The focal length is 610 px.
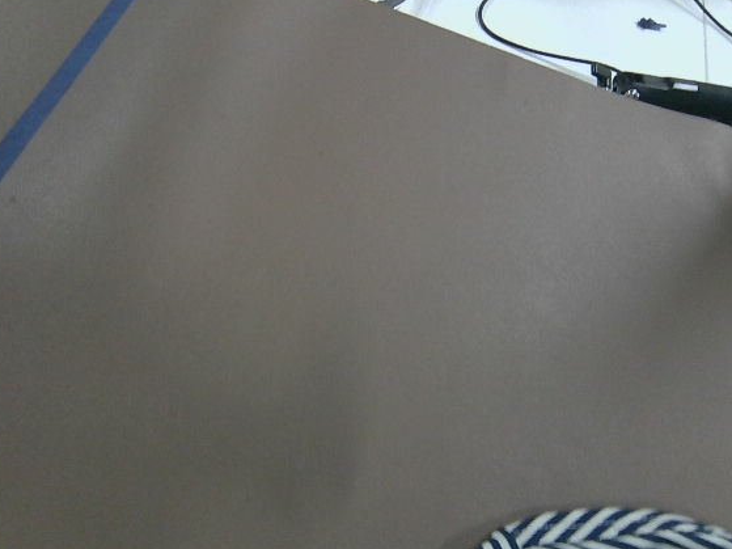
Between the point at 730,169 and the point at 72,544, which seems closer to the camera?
the point at 72,544

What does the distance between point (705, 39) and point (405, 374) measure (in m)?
0.543

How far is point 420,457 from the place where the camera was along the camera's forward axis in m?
0.234

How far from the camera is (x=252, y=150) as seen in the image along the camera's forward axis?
286mm

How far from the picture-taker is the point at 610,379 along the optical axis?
267 millimetres

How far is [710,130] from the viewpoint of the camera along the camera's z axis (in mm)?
358

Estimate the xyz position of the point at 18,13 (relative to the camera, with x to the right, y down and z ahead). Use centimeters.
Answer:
(-16.6, -12.5, 29.6)

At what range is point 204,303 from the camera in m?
0.246

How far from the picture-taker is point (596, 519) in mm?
234

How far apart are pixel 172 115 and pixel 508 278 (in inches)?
6.83

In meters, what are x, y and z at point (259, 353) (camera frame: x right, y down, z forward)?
(-0.042, 0.031, 0.241)

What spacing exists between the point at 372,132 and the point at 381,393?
0.441 feet

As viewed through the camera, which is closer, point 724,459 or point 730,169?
point 724,459

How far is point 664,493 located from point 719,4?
23.17 inches

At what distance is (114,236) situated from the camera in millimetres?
251

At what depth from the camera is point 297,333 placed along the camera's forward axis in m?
0.248

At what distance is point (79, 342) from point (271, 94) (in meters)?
0.150

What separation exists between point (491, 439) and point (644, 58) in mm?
464

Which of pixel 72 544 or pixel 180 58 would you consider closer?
pixel 72 544

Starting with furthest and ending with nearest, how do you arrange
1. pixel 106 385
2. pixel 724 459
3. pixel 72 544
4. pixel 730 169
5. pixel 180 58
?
pixel 730 169 > pixel 180 58 > pixel 724 459 > pixel 106 385 > pixel 72 544

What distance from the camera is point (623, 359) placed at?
0.896 feet

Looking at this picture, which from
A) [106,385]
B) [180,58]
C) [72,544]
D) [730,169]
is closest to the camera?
[72,544]

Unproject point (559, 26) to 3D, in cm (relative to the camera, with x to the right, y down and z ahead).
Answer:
(17.8, -22.7, 55.8)
